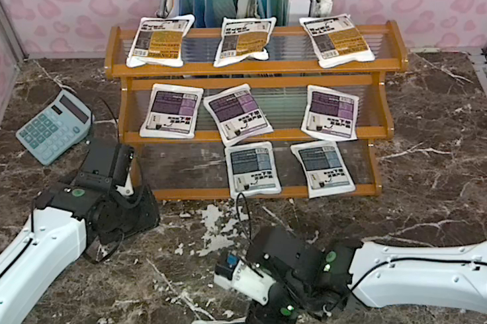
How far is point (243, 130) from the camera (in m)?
0.881
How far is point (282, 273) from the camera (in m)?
0.671
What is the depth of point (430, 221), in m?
0.952
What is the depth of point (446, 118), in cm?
111.0
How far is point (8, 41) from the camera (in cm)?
121.3
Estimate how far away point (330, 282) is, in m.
0.609
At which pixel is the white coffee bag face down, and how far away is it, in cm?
(160, 40), 81.9 cm
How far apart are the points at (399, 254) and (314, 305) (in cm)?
14.1
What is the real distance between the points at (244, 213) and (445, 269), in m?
0.497
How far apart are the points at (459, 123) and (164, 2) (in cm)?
69.6
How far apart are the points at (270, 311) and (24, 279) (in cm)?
38.2
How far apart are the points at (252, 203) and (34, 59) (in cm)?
67.0
